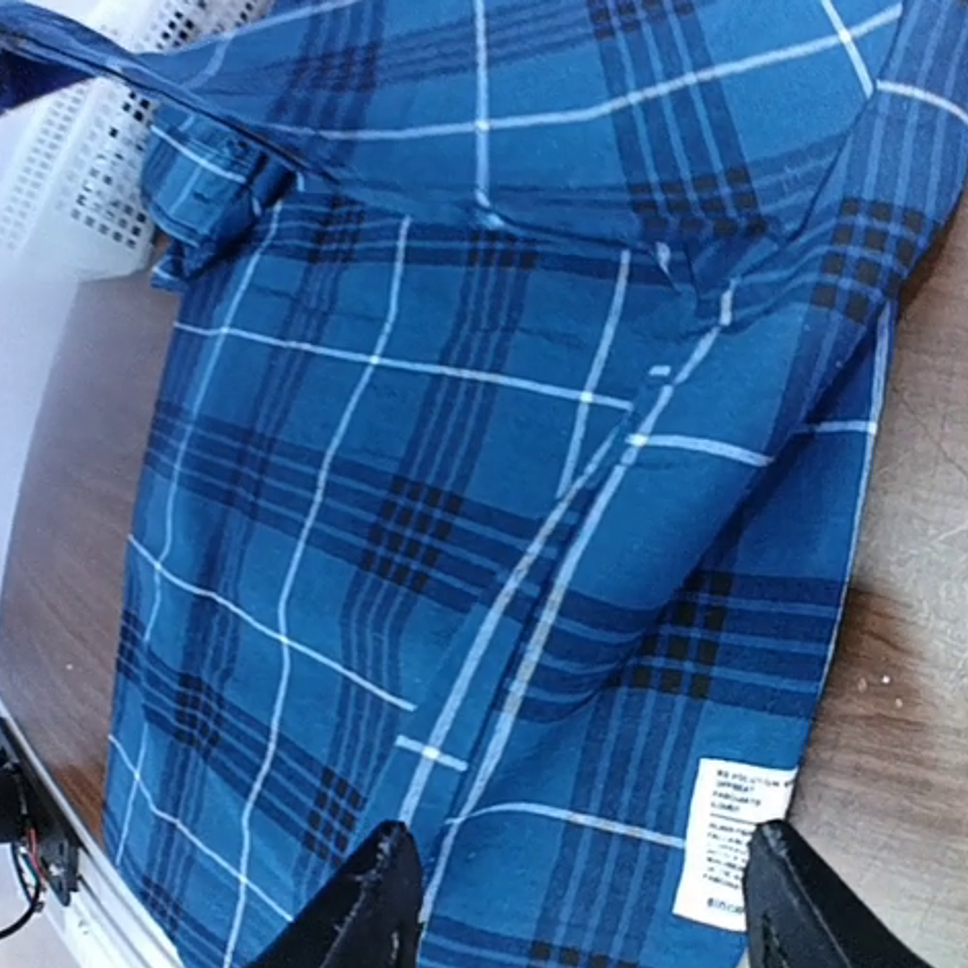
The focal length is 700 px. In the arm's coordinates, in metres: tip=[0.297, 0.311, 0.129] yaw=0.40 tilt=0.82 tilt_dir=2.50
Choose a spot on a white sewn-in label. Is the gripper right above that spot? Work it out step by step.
White sewn-in label: at (736, 796)
Where the gripper would land: (753, 771)
Offset right in the image ≈ -0.005 m
Offset up in the image ≈ -0.008 m
Image right, in the arm's axes = (cos(yaw), sin(yaw)) = (cos(0.40), sin(0.40)) = (0.921, 0.389)
Image up, in the arm's axes = (-sin(yaw), cos(yaw)) = (-0.389, 0.921)
Move = offset right * image right + offset up * image up = -0.005 * (0.921, 0.389) + (-0.008) * (-0.389, 0.921) = (-0.001, -0.009) m
New position = tip + move = (0.297, 0.311) + (-0.001, -0.009) = (0.296, 0.302) m
Length of the move = sqrt((-0.001)^2 + (-0.009)^2) = 0.009 m
Lined up (within 0.02 m)? 0.009 < 0.02, so yes
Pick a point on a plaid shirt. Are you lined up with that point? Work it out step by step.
Plaid shirt: at (541, 276)
Where the gripper would land: (753, 771)
Offset right in the image ≈ -0.067 m
Offset up in the image ≈ 0.171 m
Image right, in the arm's axes = (cos(yaw), sin(yaw)) = (cos(0.40), sin(0.40)) = (0.921, 0.389)
Image up, in the arm's axes = (-sin(yaw), cos(yaw)) = (-0.389, 0.921)
Move = offset right * image right + offset up * image up = -0.067 * (0.921, 0.389) + 0.171 * (-0.389, 0.921) = (-0.128, 0.131) m
New position = tip + move = (0.297, 0.311) + (-0.128, 0.131) = (0.169, 0.442) m
Length of the move = sqrt((-0.128)^2 + 0.131^2) = 0.183 m
Lined up (within 0.02 m)? 0.183 >= 0.02, so no
